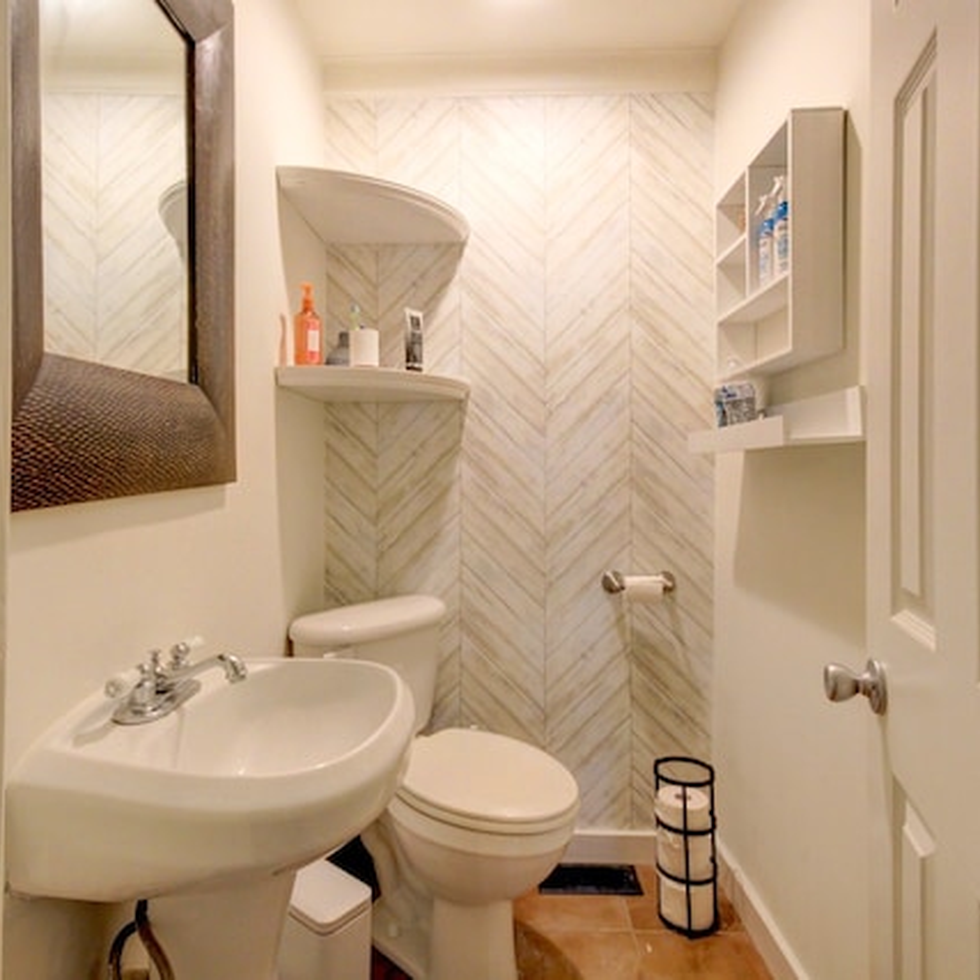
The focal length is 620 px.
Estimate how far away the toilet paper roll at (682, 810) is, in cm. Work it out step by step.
Opposite edges: (654, 807), (711, 807)
True size ~ 14.9 cm
Size in the image = 711 - 654 = 57 px
Distance = focal length * true size / size in the image = 620 * 14.9 / 57 = 162.1 cm
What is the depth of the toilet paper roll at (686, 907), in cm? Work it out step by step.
Opposite edges: (658, 874), (713, 927)
True size ~ 19.8 cm
Size in the image = sqrt((713 - 658)**2 + (927 - 874)**2) = 76 px
Distance = focal length * true size / size in the image = 620 * 19.8 / 76 = 161.5 cm
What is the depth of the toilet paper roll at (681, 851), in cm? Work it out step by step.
Opposite edges: (655, 854), (714, 854)
True size ~ 15.2 cm
Size in the image = 714 - 655 = 59 px
Distance = focal length * true size / size in the image = 620 * 15.2 / 59 = 159.7 cm
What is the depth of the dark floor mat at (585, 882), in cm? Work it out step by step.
Opposite edges: (538, 886), (642, 889)
True size ~ 30.1 cm
Size in the image = sqrt((642 - 538)**2 + (889 - 886)**2) = 104 px
Distance = focal length * true size / size in the image = 620 * 30.1 / 104 = 179.4 cm
